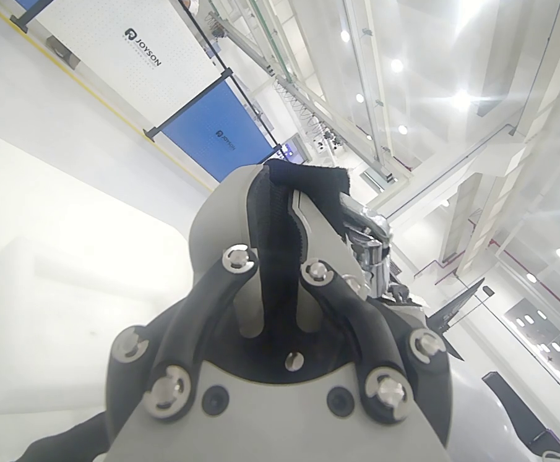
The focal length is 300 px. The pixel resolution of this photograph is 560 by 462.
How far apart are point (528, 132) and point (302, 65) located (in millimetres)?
4637

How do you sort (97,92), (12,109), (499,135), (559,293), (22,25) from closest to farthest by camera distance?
(12,109), (22,25), (97,92), (499,135), (559,293)

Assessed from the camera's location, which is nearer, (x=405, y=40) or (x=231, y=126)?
(x=231, y=126)

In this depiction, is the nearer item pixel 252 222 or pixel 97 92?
pixel 252 222

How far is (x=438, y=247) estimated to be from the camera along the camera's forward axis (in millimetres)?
6945

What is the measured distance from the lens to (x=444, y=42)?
11.672 ft

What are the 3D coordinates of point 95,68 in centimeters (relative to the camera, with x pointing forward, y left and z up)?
(248.5, 168.7, 146.5)

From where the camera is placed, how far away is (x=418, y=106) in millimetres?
4764

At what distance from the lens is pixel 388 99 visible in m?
5.206

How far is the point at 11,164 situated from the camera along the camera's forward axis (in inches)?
16.16

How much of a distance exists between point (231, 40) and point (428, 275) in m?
7.066

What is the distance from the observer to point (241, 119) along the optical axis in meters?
3.205

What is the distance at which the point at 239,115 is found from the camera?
10.420ft

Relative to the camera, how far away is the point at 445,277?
23.372ft

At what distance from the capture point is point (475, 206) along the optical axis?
19.122ft

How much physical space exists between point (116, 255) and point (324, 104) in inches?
253.95

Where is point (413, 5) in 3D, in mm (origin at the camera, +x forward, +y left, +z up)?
(3529, -1790, 2984)

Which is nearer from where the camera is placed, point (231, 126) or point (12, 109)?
point (12, 109)

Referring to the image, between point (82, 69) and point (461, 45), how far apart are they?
14.281ft

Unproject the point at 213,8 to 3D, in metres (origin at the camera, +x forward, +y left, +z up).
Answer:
(5.791, 1.438, 4.774)

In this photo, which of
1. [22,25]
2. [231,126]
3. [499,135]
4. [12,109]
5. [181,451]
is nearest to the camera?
[181,451]

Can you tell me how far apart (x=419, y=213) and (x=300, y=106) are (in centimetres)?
345.8

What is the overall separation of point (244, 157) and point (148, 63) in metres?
1.471
